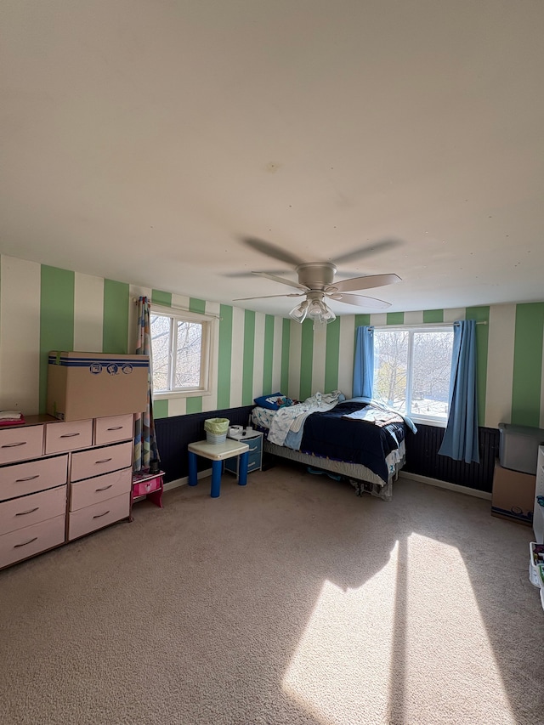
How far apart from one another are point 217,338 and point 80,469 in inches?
90.1

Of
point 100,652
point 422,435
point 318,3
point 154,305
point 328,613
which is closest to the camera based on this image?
point 318,3

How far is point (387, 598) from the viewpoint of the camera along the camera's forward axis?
7.20ft

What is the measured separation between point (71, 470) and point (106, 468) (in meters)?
0.29

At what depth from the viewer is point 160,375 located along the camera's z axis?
12.5 ft

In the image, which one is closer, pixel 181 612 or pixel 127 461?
pixel 181 612

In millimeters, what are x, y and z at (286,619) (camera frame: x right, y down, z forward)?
(95, 1646, 1982)

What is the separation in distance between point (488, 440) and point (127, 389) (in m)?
4.22

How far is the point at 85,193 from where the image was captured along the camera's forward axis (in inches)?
58.3

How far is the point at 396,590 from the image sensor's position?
7.48 feet

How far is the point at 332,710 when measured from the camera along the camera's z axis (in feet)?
4.84

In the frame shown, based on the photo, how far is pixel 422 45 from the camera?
2.43 ft

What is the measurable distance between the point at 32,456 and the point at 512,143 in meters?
3.32

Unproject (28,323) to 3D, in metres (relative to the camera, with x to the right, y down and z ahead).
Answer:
(-2.11, -0.34, 2.68)

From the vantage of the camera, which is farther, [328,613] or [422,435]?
[422,435]

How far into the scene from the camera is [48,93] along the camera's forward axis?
922mm

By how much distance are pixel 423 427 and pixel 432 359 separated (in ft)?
3.13

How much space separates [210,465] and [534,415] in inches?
160

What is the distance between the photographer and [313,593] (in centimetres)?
221

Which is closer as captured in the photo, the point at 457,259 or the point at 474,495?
the point at 457,259

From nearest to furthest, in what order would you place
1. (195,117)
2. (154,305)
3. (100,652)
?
1. (195,117)
2. (100,652)
3. (154,305)

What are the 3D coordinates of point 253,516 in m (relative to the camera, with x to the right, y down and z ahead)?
(-0.19, 1.61, 3.24)

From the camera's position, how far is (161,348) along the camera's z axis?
3.83m
